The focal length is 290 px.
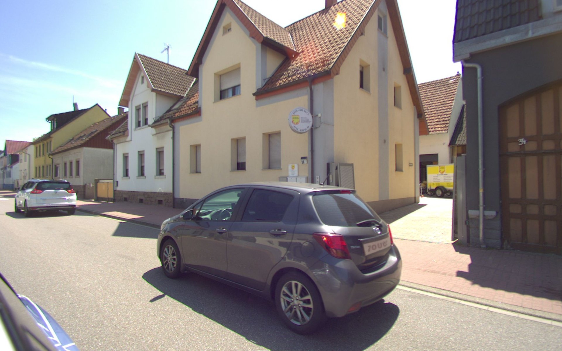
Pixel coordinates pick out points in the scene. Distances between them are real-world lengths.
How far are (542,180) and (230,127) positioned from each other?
9.73 metres

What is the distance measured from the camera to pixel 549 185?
5899mm

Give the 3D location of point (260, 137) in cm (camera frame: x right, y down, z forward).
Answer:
(-58, -135, 1089)

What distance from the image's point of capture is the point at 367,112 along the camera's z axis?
37.3ft

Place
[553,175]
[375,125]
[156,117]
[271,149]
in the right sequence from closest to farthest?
1. [553,175]
2. [271,149]
3. [375,125]
4. [156,117]

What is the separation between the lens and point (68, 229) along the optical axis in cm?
934

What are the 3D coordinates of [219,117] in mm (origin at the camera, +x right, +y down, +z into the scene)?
(-2436, -2377, 12543)

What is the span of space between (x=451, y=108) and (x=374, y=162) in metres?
14.4

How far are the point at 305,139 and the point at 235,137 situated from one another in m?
3.51

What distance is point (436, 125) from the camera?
21471 millimetres

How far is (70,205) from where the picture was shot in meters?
12.6

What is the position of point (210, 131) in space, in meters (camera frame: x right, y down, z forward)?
(-2.92, -1.87, 12.95)

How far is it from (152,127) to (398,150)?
43.3ft

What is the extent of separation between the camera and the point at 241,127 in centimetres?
1162

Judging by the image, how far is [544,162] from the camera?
5922 millimetres

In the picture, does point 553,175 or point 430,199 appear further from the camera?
point 430,199

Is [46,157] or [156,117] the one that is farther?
[46,157]

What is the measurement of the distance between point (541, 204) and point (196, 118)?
1245cm

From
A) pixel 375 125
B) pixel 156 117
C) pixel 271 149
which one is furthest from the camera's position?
pixel 156 117

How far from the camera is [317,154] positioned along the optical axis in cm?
915

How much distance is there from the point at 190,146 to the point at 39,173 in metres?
37.2

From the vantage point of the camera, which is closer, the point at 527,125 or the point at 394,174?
the point at 527,125

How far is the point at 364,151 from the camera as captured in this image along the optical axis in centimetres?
1106
